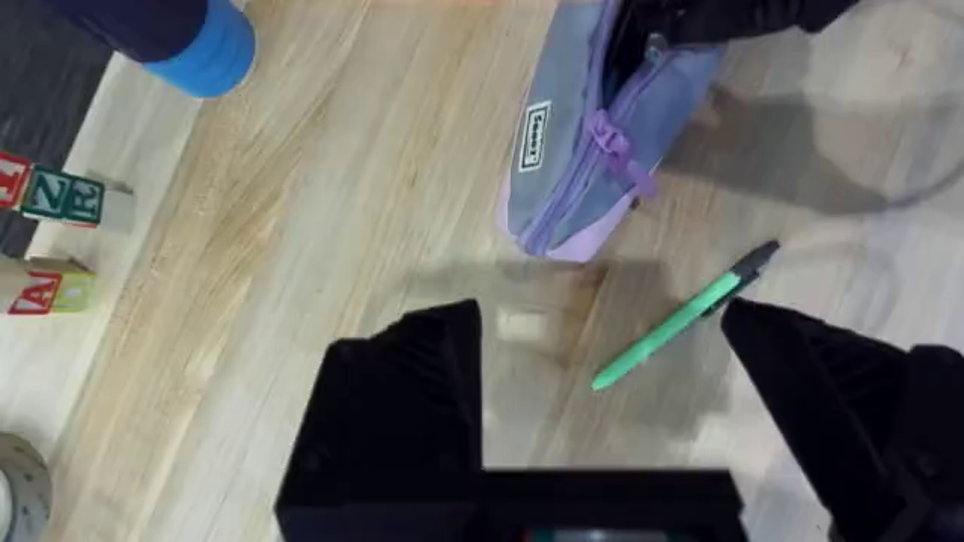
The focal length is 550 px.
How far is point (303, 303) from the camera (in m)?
0.387
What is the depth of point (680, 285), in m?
0.356
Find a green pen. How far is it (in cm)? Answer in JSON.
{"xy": [741, 276], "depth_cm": 34.3}
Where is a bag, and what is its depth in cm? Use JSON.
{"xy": [604, 118], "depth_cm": 27.1}
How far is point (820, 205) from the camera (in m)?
0.349
